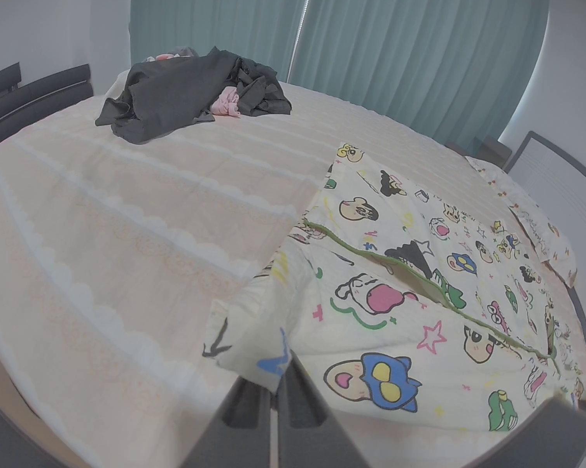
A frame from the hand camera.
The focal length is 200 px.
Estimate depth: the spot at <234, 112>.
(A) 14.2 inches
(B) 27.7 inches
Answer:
A
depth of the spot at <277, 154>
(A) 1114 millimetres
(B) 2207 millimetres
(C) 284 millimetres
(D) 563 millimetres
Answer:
C
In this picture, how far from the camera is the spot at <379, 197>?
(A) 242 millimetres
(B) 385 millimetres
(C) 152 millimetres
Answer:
A
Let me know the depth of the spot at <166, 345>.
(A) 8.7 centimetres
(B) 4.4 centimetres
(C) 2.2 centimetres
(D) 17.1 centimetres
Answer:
A
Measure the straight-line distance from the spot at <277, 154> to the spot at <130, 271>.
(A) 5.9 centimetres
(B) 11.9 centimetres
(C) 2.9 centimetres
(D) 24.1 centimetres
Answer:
D
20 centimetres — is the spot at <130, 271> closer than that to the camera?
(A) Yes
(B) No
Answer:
A
